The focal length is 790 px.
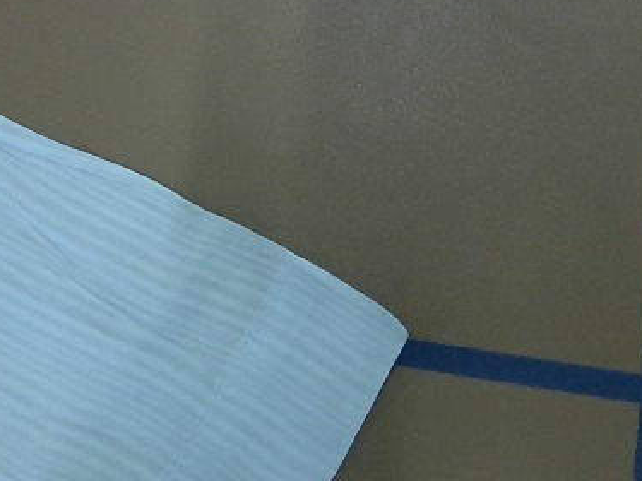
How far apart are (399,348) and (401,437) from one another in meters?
0.032

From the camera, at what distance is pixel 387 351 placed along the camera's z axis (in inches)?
11.02

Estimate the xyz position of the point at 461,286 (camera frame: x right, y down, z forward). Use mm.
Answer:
(51, 17, 287)

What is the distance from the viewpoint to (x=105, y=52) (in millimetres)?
302

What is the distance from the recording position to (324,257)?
0.291 meters

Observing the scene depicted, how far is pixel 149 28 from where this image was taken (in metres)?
0.302

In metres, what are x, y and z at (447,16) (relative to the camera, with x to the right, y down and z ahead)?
(0.048, -0.086, 0.296)

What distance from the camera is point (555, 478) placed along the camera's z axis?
10.96 inches

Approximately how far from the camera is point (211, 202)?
0.967 feet

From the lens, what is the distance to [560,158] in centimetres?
28.8

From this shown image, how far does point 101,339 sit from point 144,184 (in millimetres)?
58

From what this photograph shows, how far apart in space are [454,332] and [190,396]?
9.6 cm

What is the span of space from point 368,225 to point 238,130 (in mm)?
61

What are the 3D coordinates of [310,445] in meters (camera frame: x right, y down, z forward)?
(-0.003, 0.071, 0.283)

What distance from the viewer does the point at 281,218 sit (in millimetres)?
293

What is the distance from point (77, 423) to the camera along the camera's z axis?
0.287m

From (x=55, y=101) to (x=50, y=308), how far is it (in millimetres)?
78

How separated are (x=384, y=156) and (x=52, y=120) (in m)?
0.127
